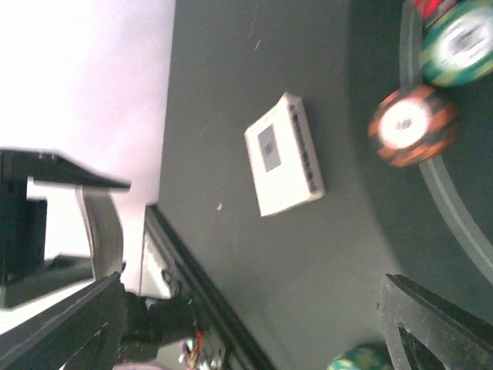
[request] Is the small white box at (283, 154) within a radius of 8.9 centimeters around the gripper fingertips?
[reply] Nope
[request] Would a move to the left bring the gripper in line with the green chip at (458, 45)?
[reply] Nope
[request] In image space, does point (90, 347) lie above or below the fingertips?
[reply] Below
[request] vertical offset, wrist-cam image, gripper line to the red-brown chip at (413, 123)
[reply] 3.0 centimeters up
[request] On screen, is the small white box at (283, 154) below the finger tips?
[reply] Nope
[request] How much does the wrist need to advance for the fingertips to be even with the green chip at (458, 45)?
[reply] Approx. 9.9 centimeters
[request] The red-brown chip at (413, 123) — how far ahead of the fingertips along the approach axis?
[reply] Approx. 9.5 centimeters
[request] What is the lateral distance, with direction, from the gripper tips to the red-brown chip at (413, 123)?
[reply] 9.0 centimeters to the right
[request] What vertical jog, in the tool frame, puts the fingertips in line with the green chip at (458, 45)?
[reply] 6.9 centimeters up
